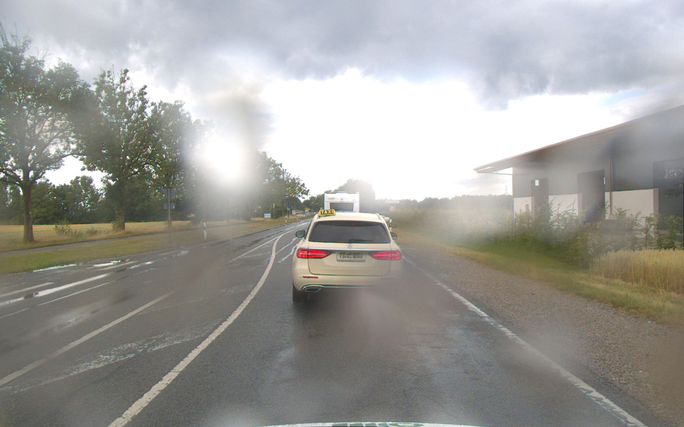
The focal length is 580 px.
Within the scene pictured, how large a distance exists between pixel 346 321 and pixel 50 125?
112 ft

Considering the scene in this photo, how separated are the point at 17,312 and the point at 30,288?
3572mm

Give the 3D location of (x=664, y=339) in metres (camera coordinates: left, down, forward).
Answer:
(-4.11, 1.60, 7.46)

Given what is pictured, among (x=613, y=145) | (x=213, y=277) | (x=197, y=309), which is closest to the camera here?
(x=197, y=309)

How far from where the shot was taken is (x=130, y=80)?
47.7 metres

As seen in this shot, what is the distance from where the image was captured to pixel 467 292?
1146 centimetres

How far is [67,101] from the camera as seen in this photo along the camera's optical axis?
108 feet

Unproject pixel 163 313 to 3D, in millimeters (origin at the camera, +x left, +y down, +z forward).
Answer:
(2761, 1481, 8609)

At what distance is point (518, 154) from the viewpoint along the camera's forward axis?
6033cm

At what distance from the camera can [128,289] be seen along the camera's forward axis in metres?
11.5

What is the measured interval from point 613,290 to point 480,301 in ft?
10.1

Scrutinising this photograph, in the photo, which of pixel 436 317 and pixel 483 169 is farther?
pixel 483 169

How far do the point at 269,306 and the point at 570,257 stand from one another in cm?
1321

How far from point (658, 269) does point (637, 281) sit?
81cm

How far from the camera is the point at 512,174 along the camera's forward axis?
7916cm

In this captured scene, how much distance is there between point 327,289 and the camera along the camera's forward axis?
8.53 metres

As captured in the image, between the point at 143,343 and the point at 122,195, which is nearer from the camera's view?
the point at 143,343

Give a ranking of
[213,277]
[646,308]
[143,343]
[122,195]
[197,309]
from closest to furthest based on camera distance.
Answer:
[143,343] < [197,309] < [646,308] < [213,277] < [122,195]

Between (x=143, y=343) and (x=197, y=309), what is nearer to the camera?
(x=143, y=343)

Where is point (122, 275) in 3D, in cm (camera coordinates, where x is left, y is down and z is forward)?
(568, 159, 1450)

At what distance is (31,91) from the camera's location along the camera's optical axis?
108ft

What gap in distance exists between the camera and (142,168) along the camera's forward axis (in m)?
47.1

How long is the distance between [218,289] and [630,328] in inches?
285
